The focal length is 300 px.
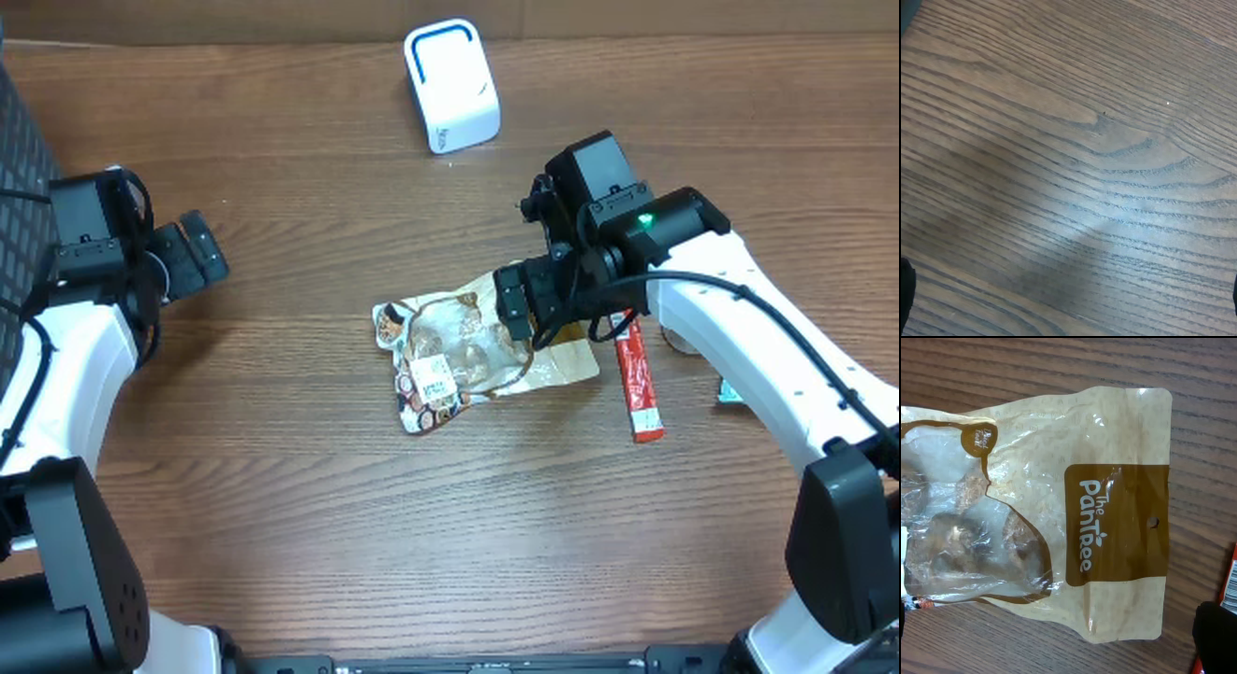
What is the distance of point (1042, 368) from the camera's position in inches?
7.26

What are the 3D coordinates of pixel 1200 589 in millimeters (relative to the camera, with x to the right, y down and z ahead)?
(80, 51, 191)

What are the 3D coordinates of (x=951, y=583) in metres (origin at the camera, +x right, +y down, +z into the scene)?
(-0.075, 0.050, 0.188)

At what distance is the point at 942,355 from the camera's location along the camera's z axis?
191mm

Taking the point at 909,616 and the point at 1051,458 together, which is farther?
the point at 909,616

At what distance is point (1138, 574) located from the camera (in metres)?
0.187

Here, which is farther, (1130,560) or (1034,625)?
(1034,625)

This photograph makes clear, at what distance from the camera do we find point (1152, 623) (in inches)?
7.76

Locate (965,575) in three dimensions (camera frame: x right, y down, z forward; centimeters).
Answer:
(-6.6, 4.4, 18.9)

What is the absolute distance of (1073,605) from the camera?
0.187 metres

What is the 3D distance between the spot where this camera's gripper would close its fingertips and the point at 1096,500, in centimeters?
8.6

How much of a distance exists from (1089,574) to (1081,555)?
1.4cm

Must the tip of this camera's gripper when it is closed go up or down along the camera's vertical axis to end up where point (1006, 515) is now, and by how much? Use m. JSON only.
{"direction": "up", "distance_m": 0.029}

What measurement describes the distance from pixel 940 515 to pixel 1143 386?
14.6cm

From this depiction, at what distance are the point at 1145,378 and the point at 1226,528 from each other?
10.0 centimetres

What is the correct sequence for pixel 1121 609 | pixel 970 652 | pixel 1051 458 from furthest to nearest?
pixel 970 652, pixel 1121 609, pixel 1051 458

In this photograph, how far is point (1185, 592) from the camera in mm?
193

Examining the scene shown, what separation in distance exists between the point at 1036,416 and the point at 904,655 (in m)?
0.208

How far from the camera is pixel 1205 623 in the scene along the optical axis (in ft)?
0.298

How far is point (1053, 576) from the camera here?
17.6 centimetres

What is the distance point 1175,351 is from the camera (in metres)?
0.174

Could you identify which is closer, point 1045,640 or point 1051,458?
point 1051,458

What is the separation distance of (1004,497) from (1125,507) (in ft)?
0.229

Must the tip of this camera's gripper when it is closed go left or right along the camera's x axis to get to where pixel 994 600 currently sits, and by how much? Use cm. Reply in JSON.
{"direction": "left", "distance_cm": 4.5}

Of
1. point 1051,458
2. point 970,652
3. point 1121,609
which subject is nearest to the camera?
point 1051,458

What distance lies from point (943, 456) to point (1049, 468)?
67 mm

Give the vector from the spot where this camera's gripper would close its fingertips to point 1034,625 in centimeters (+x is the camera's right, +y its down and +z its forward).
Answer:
(-1.8, 4.8, 11.5)
